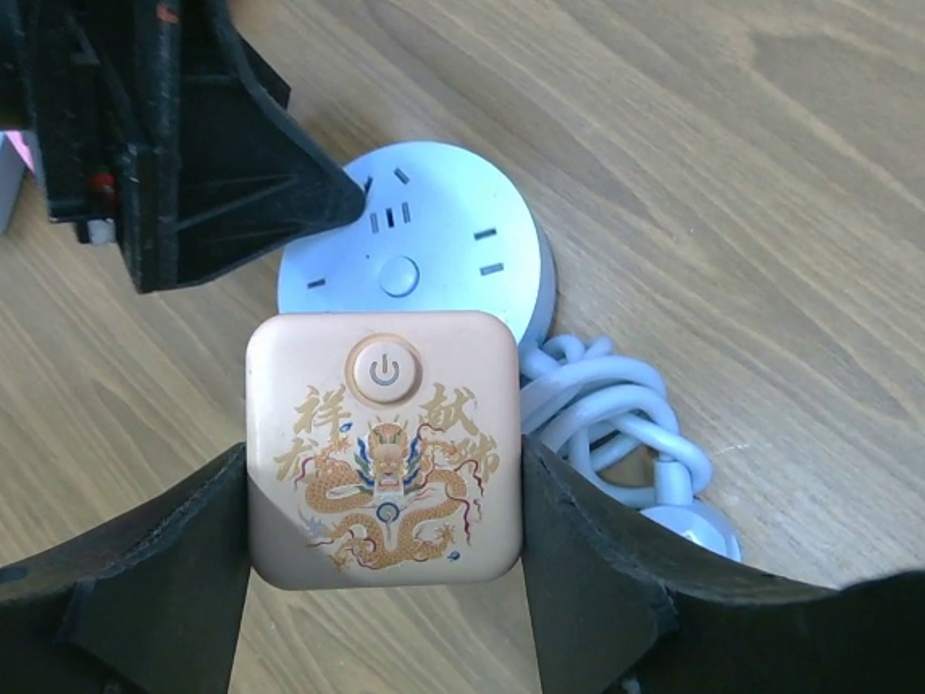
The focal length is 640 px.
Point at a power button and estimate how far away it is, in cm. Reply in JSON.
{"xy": [385, 368], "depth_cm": 12.6}
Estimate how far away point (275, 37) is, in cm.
28.5
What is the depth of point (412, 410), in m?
0.127
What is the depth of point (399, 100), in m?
0.263
